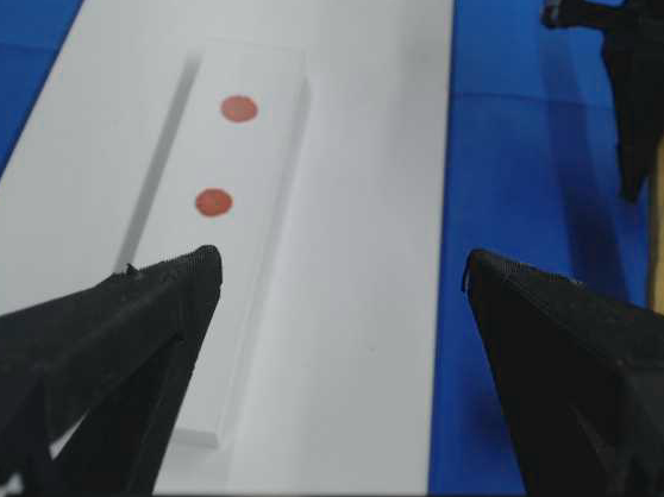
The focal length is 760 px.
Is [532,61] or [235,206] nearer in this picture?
[235,206]

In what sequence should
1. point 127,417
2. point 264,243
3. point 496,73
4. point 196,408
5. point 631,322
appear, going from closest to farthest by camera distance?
1. point 631,322
2. point 127,417
3. point 196,408
4. point 264,243
5. point 496,73

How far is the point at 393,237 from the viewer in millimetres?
376

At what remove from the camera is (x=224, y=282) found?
33.7 centimetres

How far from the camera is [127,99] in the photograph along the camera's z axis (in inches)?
16.47

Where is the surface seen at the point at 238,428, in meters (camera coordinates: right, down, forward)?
(-0.039, 0.076, 0.320)

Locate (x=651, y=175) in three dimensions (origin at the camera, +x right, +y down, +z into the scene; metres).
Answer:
(0.143, -0.033, 0.337)

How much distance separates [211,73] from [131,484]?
1.031ft

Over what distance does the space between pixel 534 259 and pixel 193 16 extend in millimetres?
250

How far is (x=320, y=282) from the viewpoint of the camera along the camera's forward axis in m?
0.360

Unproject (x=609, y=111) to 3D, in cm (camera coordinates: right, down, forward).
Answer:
(16.0, -7.9, 43.5)

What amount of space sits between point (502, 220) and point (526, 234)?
1.4 centimetres

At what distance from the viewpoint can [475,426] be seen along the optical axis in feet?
1.071

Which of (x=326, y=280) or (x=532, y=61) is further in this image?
(x=532, y=61)

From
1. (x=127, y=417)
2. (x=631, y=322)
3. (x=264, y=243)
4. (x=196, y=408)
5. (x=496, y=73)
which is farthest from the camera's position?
(x=496, y=73)

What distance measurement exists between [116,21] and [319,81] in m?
0.130

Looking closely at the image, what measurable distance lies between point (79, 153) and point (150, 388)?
0.287 m

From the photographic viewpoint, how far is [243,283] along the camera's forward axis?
337mm

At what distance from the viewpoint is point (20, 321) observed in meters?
0.111

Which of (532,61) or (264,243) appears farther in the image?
(532,61)

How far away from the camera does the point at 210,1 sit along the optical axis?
0.465 m

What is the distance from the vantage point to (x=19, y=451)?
91 millimetres

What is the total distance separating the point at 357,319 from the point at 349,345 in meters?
0.014
